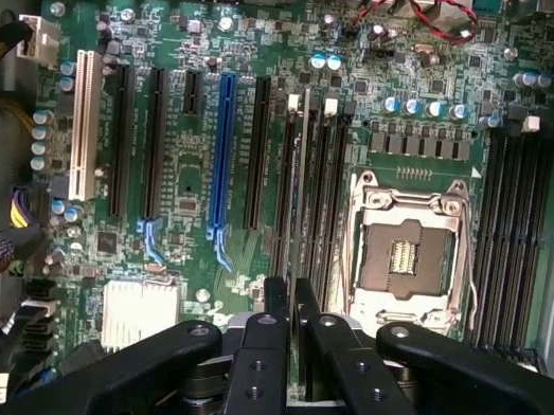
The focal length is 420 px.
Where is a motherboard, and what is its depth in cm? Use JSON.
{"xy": [225, 146], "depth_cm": 24.3}
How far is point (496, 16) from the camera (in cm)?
24.7
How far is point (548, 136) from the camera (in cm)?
23.5
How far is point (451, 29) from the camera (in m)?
0.24
